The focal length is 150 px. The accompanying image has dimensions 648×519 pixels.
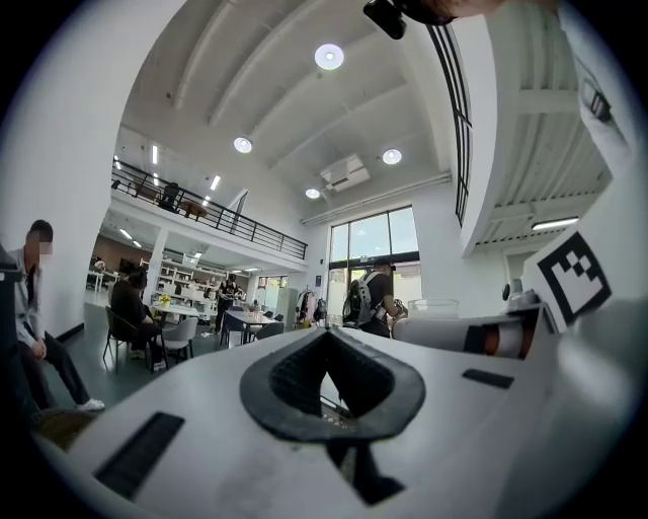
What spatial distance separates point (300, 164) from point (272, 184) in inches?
55.17

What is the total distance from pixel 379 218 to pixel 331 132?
3.313 metres

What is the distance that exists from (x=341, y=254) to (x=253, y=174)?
460.4 cm

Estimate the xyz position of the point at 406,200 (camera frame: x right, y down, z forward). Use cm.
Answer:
(269.7, -184.9, 457.5)

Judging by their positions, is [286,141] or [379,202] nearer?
[286,141]

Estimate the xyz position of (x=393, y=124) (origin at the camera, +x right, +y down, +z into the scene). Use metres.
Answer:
(1.874, -3.633, 3.234)

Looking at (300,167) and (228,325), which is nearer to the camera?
(228,325)

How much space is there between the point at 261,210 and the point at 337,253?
11.311 feet

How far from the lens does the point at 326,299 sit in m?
5.761

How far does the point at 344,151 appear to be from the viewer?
4.386 m

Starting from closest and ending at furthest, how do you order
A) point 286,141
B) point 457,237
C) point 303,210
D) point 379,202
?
point 457,237, point 286,141, point 379,202, point 303,210

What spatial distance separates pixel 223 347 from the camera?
2.360 meters

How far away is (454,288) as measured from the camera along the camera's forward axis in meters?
3.203

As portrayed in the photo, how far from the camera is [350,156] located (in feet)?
12.984

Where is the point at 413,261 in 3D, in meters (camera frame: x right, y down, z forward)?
(2.662, 0.159, 4.241)

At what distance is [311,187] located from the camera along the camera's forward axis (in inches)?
244.08

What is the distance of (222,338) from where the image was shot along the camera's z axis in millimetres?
2584

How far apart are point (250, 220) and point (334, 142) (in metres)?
3.676

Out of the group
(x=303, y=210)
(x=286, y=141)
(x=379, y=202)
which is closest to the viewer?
(x=286, y=141)

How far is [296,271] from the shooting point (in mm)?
6713

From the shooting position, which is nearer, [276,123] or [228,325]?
[228,325]

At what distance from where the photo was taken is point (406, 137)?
3504 mm

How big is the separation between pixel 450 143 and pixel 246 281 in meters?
9.934
